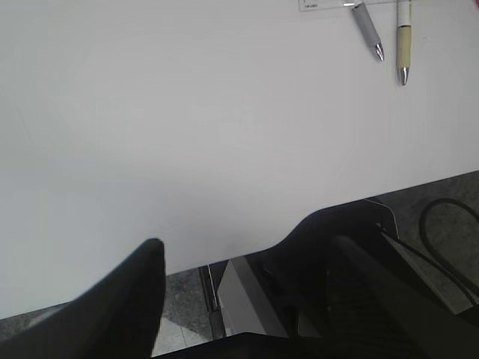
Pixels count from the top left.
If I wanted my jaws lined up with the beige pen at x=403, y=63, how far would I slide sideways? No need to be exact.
6 inches right
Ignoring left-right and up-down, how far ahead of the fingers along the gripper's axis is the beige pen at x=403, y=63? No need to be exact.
Roughly 10 inches
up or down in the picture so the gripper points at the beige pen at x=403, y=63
Up
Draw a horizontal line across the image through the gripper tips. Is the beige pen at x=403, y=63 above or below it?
Above
